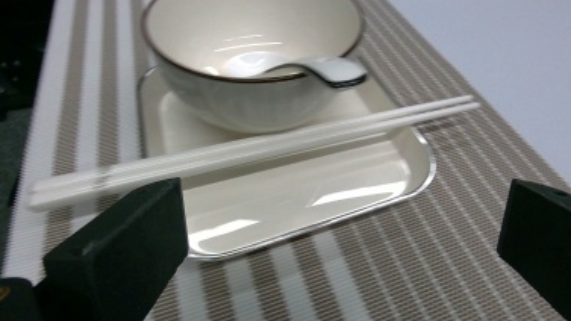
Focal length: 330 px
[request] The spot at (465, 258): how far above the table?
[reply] 0.0 centimetres
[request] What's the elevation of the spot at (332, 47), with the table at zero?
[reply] 4.5 centimetres
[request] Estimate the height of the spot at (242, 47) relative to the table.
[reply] 3.1 centimetres
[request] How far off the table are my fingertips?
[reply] 6.6 centimetres
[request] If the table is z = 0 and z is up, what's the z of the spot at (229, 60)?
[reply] 2.7 centimetres
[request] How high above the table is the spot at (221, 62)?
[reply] 2.7 centimetres
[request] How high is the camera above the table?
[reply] 16.1 centimetres
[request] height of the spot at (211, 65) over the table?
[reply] 2.9 centimetres
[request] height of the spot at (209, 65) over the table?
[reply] 2.9 centimetres
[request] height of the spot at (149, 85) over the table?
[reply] 1.7 centimetres
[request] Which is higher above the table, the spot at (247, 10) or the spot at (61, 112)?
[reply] The spot at (247, 10)
